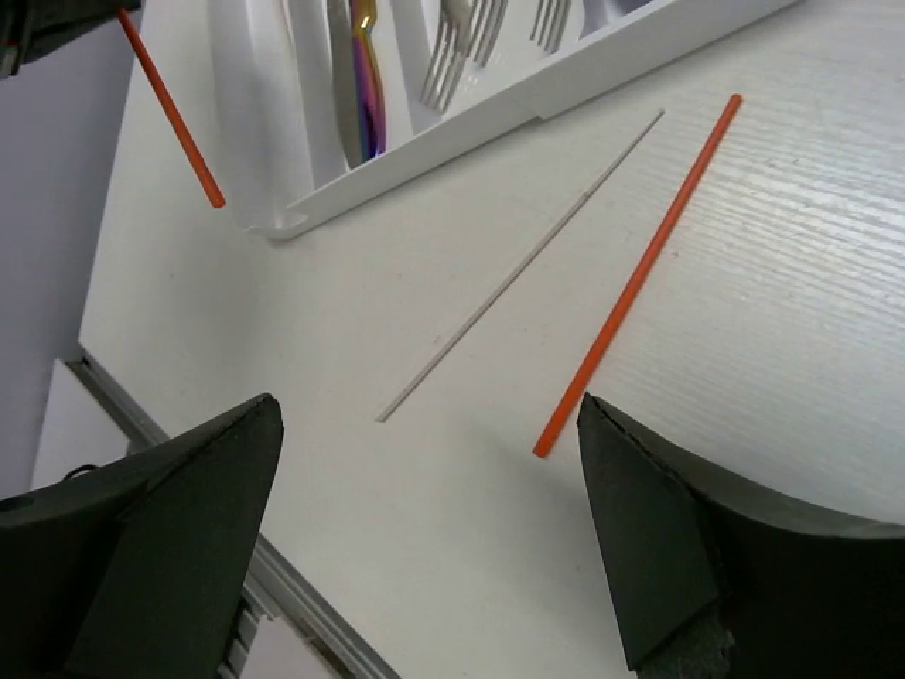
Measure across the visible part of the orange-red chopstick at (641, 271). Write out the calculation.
Real size: about 18.8 cm
Endpoints: (538, 456), (740, 97)
Size in the image = sqrt((740 - 538)^2 + (456 - 97)^2) = 412 px
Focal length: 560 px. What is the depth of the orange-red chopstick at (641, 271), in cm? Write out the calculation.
Depth = focal length * real size / size in the image = 560 * 18.8 / 412 = 25.6 cm
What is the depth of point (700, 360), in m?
0.244
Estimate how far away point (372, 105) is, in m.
0.346
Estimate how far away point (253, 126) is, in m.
0.418
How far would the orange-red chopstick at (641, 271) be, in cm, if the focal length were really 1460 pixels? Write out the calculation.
Depth = focal length * real size / size in the image = 1460 * 18.8 / 412 = 66.6 cm
